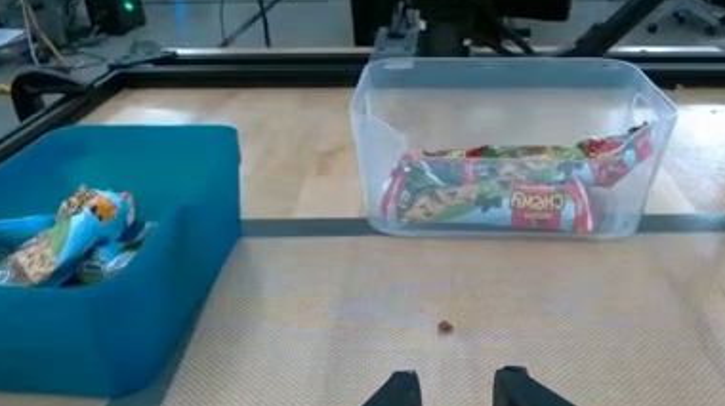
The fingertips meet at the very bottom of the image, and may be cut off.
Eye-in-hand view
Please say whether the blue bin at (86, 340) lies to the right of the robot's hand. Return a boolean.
false
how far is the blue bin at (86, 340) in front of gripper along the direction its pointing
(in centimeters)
14.2 centimeters
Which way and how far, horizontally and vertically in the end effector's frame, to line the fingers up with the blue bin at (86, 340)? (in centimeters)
14.2 centimeters to the left and 5.8 centimeters down
